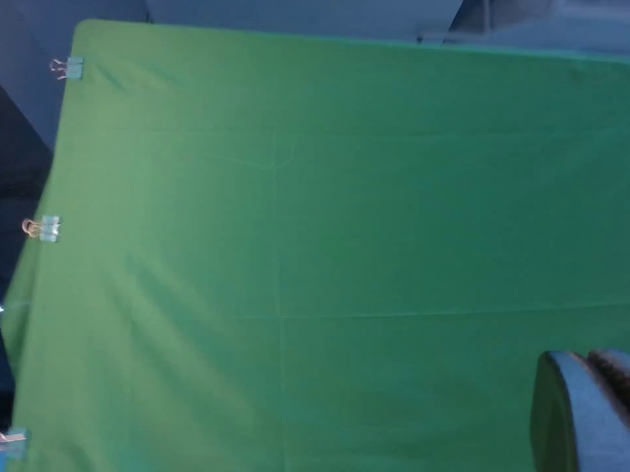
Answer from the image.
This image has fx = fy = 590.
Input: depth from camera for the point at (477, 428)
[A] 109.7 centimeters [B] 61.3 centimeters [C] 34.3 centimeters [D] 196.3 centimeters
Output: B
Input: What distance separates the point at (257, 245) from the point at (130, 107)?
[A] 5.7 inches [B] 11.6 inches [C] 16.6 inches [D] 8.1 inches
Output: D
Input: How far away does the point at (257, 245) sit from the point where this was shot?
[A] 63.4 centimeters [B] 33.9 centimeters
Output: A
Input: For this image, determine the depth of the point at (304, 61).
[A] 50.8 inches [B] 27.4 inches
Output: B
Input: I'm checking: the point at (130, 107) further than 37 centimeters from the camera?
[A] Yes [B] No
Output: A
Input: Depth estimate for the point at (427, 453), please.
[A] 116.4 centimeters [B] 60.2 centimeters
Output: B
